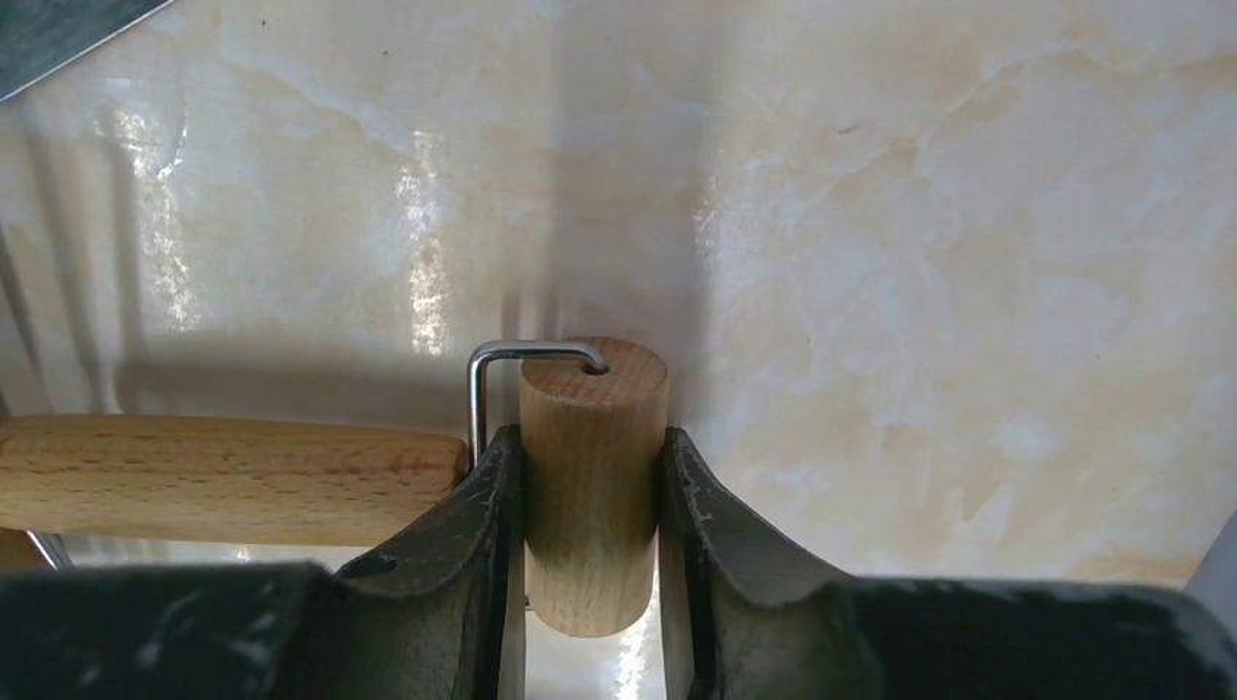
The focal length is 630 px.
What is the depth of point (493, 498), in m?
0.099
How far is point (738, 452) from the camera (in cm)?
15.4
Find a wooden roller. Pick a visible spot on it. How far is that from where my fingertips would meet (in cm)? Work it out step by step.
Where the fingertips would meet: at (602, 441), depth ≈ 14.9 cm
Wooden roller: at (207, 480), depth ≈ 12.6 cm
Forward = object depth − fingertip depth = 12.6 − 14.9 = -2.3 cm
Right of the fingertips ≈ -7.9 cm
Down from the fingertips ≈ 0.5 cm
Total distance = √(forward² + right² + down²) = √((-2.3)² + (-7.9)² + 0.5²) = 8.2 cm
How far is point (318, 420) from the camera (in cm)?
14.7
